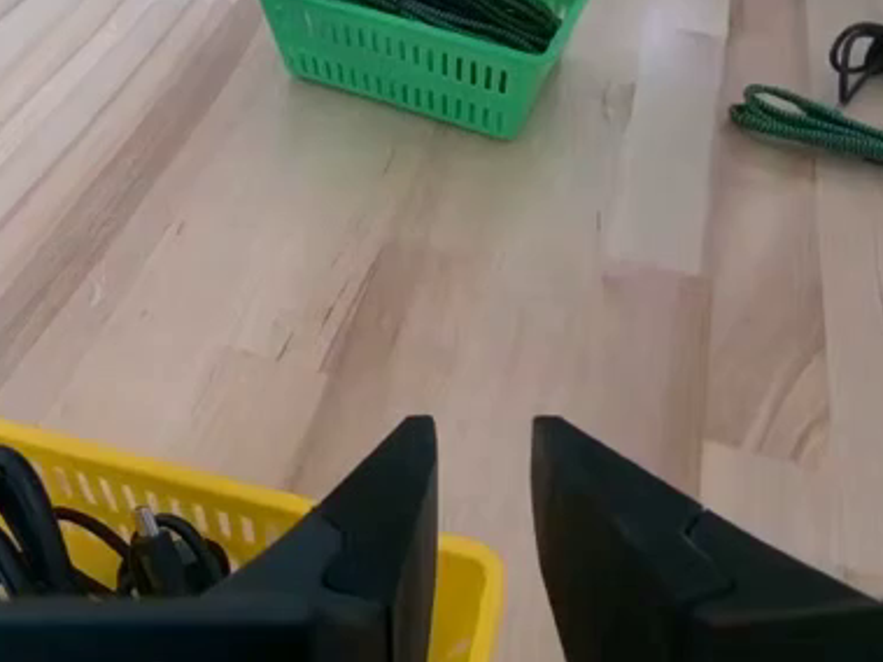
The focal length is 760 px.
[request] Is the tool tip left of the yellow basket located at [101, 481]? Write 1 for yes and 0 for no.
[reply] 0
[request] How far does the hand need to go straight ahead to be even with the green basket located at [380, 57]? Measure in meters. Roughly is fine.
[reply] 0.28 meters in the pointing direction.
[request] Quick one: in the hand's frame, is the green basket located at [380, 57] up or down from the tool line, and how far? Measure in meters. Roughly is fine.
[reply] Shift 0.05 meters up.
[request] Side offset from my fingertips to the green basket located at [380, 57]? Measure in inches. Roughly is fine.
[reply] 1 inch to the left, more or less.
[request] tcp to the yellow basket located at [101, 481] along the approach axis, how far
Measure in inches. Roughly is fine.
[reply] 3 inches.
